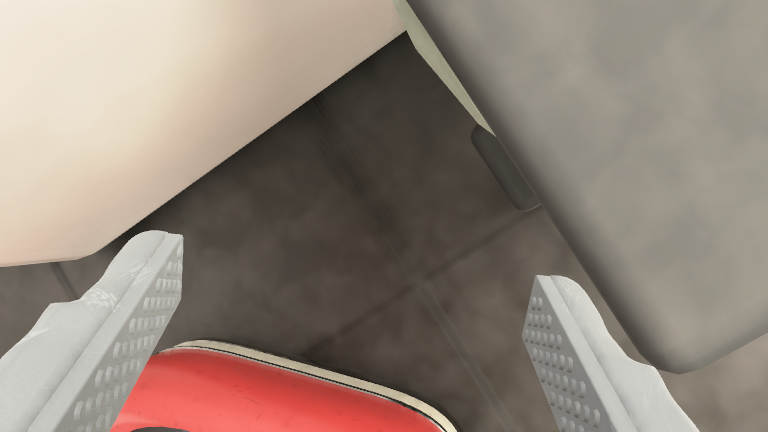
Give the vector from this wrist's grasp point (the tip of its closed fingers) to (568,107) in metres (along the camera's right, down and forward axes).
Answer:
(0.090, -0.066, 0.157)

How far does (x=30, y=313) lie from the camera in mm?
1075

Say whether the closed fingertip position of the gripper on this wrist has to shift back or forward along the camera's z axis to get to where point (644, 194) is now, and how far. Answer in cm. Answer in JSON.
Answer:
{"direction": "forward", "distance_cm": 15.0}

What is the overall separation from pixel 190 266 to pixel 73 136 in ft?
1.280

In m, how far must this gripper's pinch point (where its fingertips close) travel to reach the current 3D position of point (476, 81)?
0.196

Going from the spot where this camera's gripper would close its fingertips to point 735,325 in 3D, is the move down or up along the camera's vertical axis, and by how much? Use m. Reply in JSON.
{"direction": "down", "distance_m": 0.031}

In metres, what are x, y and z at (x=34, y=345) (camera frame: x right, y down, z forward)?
(-0.055, 0.020, 0.112)

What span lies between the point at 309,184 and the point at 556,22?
0.674 metres

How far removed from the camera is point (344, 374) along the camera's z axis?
0.908m

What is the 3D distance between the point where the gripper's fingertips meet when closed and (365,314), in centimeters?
79.8

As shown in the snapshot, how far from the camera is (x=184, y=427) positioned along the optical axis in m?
0.758

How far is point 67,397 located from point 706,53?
0.296 m

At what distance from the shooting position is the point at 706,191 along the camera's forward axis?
31.2 cm

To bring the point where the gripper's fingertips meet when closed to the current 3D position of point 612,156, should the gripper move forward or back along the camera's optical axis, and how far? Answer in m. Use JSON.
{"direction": "forward", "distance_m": 0.153}

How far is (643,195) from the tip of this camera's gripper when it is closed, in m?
0.194

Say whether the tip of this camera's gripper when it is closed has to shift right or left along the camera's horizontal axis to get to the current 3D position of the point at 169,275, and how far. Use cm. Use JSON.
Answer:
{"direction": "left", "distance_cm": 4.0}

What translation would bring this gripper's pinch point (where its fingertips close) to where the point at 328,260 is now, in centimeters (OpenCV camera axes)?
(-6.9, 4.4, 80.1)

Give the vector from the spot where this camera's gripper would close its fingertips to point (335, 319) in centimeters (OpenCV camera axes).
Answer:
(-5.9, 12.3, 79.9)

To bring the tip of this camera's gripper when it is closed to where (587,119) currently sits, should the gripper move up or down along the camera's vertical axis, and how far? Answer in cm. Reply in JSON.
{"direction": "up", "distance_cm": 6.0}

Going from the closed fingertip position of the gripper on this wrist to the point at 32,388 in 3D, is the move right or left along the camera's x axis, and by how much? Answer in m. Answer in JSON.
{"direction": "left", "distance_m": 0.044}
